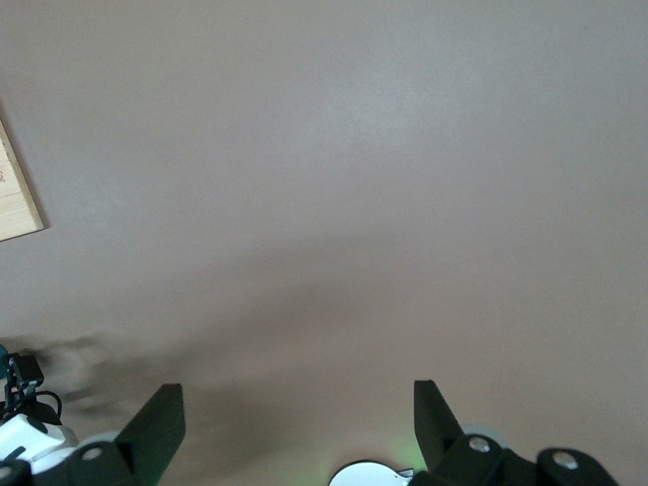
Roughly how far is the spot at pixel x=311, y=413 from the spot at pixel x=237, y=39 in the actual scene? ~62.8 cm
Report the depth value at the spot at pixel x=237, y=39. 58.0 cm.
For this image, determine the depth of the spot at pixel x=114, y=126. 60.8 cm or so.
depth from camera for the spot at pixel x=311, y=413 It's roughly 69.8 cm from the lens.
What's the straight distance from the spot at pixel x=400, y=59 over to the spot at pixel x=457, y=339? Around 46.0 cm, point to point.
